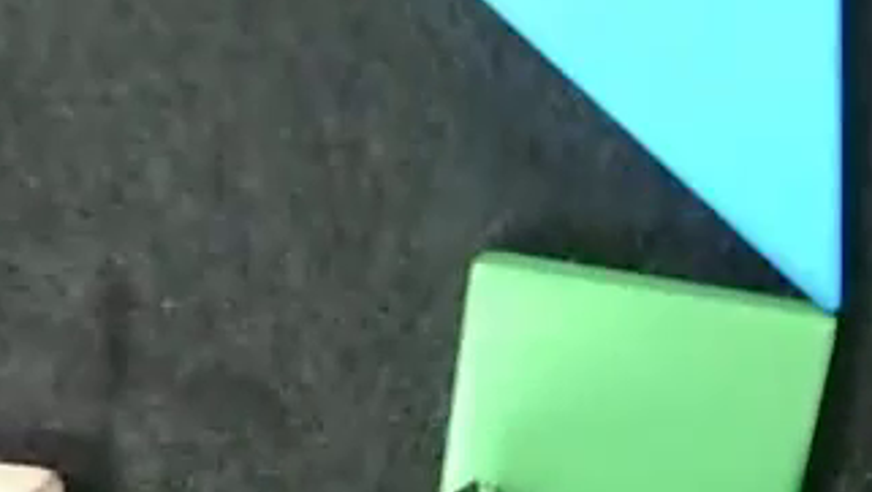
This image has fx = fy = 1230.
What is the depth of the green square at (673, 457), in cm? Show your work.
Physical size ≈ 3.4 cm
Endpoints: (452, 422), (799, 477)
Apparent size = sqrt((799 - 452)^2 + (477 - 422)^2) = 351 px
Depth = focal length * physical size / apparent size = 1230 * 3.4 / 351 = 11.9 cm
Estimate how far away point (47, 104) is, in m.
0.122
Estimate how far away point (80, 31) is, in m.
0.120
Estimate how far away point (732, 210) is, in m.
0.115
